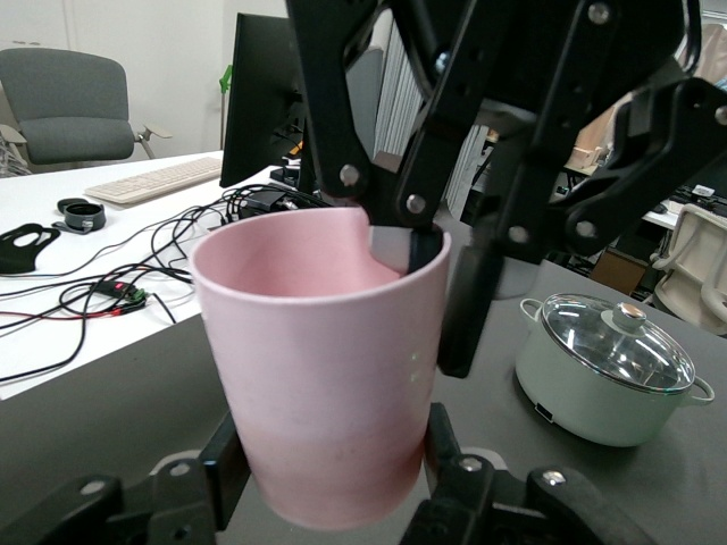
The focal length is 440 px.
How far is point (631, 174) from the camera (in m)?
0.13
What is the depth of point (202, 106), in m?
2.48
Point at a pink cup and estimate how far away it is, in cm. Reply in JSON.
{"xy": [324, 340], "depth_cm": 8.8}
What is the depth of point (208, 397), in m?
0.61
